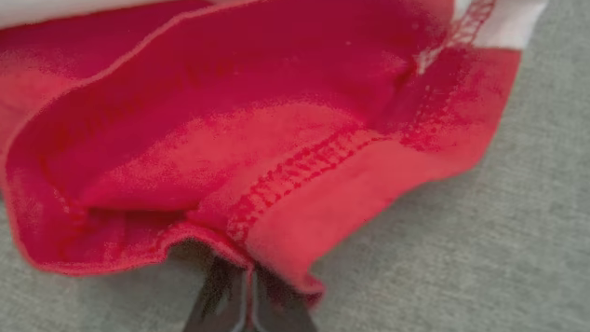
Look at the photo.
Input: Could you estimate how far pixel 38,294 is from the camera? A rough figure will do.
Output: ~9 cm
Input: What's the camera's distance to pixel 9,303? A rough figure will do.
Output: ~9 cm
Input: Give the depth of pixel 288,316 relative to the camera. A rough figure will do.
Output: ~8 cm
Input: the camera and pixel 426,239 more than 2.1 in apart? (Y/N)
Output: Y
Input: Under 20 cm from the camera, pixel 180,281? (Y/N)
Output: Y
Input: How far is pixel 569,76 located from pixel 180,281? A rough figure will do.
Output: ~12 cm
